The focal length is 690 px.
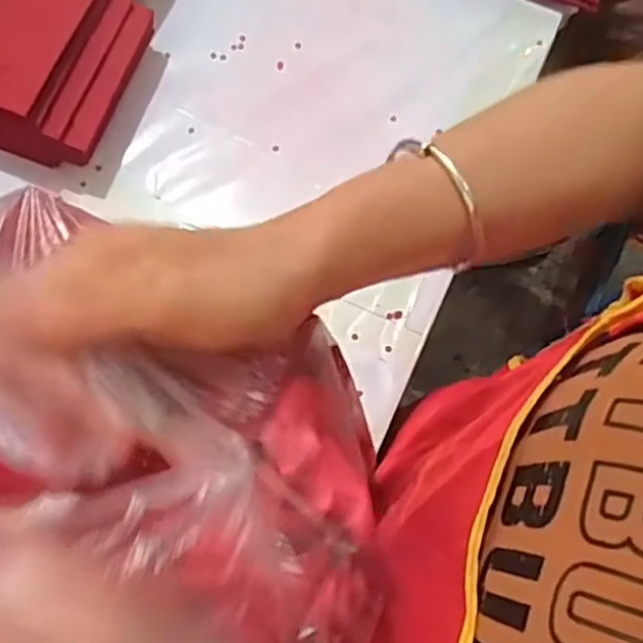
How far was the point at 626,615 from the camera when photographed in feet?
0.568

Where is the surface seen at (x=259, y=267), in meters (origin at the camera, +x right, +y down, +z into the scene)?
(-0.021, -0.018, 0.227)

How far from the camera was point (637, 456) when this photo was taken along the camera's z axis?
0.189 metres

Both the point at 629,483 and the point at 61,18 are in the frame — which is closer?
the point at 629,483

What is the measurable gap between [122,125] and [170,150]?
1.82 inches

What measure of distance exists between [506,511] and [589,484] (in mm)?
35

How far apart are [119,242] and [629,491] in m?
0.163

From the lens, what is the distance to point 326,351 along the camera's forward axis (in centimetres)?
28.3

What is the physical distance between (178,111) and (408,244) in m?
0.382

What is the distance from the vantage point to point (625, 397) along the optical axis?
0.199 meters

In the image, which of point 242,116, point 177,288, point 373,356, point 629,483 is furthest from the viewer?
point 242,116

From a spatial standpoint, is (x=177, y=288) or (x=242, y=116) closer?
(x=177, y=288)

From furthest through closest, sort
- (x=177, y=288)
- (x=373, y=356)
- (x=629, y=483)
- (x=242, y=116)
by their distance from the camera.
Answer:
1. (x=242, y=116)
2. (x=373, y=356)
3. (x=177, y=288)
4. (x=629, y=483)

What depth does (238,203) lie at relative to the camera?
570 mm

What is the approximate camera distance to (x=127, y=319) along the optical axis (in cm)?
21.2

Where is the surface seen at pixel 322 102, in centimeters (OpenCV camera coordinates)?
(-0.2, -19.0, 60.1)

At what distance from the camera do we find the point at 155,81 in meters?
0.603

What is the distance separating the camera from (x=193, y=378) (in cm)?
22.9

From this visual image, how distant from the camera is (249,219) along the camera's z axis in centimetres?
57.2

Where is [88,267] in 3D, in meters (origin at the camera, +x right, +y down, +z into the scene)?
(-0.073, -0.017, 0.209)

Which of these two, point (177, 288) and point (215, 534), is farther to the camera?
point (177, 288)

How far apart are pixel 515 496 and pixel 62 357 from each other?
0.149 meters

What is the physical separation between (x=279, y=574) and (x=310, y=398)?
0.074 meters
